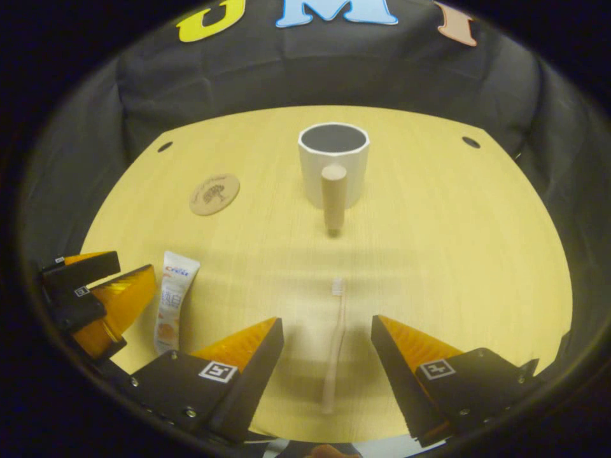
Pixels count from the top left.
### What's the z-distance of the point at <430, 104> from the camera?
Around 24.1 in.

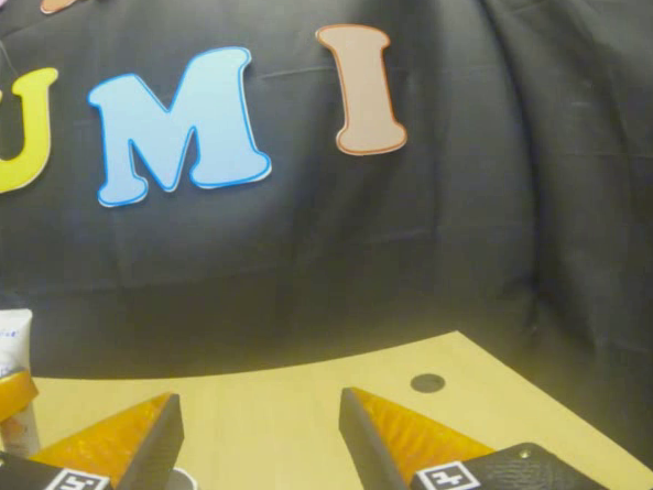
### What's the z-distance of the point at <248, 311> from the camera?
Around 34.1 in.

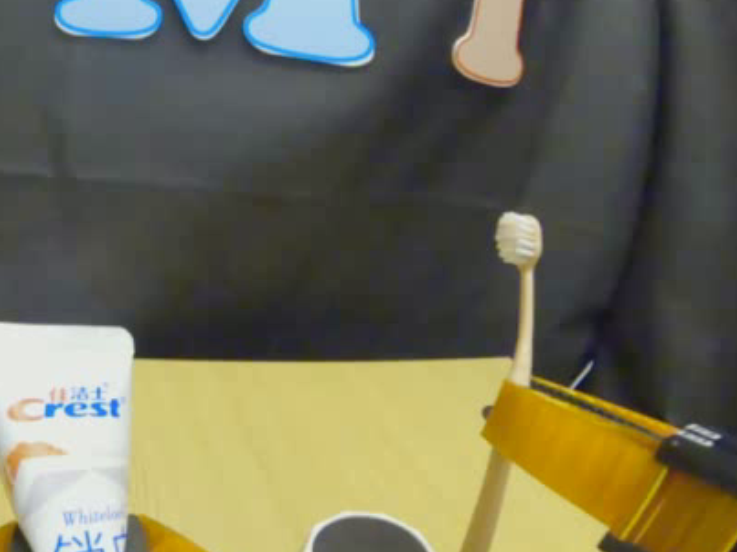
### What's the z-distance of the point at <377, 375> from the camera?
Around 29.2 in.

